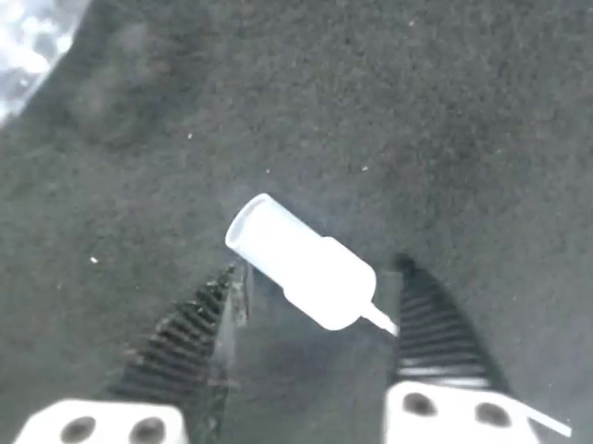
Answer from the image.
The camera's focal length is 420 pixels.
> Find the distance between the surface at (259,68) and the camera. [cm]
10.6 cm.
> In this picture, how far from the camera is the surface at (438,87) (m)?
0.115 m.
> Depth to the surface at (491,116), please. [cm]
12.2 cm.
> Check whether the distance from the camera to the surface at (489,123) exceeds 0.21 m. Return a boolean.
False
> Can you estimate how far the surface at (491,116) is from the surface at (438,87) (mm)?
20 mm.
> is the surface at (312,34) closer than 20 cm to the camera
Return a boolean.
True
